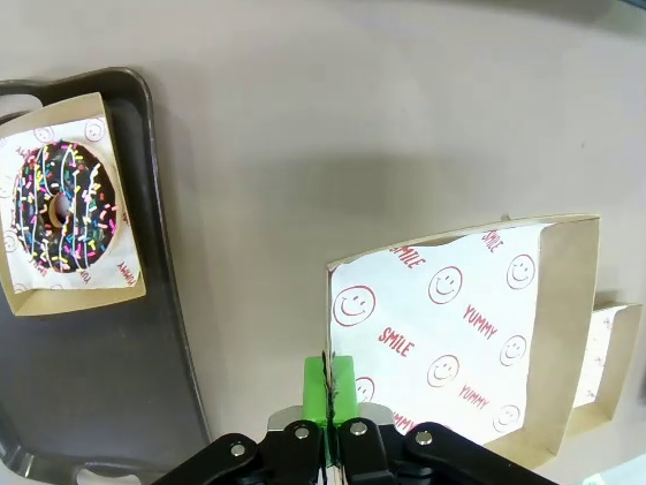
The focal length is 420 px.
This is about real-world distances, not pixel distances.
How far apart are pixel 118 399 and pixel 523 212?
1.269ft

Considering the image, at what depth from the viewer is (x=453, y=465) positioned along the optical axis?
0.268 ft

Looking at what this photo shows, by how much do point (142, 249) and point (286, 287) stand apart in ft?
0.375

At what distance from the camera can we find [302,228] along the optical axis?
30.2 cm

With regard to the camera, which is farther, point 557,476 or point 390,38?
point 557,476

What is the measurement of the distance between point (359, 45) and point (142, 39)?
0.159 m

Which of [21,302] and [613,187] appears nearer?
[21,302]

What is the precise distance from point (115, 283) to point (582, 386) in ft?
1.443

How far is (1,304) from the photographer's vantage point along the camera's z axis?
30.4 centimetres

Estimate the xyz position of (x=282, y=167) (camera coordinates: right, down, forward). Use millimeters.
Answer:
(-28, -53, 291)

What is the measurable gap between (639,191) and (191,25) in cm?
40.2

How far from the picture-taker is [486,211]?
30.4 cm

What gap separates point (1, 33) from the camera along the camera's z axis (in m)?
0.248

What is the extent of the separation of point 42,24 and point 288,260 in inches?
11.21

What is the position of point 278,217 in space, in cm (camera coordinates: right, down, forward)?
(-3.2, -1.8, 30.0)

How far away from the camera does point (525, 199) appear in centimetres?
30.3

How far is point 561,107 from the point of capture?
11.20 inches

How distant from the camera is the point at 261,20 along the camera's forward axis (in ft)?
0.863

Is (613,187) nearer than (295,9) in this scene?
No

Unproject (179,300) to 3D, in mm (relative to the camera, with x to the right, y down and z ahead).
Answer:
(-113, 45, 313)

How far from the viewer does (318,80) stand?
0.276 metres
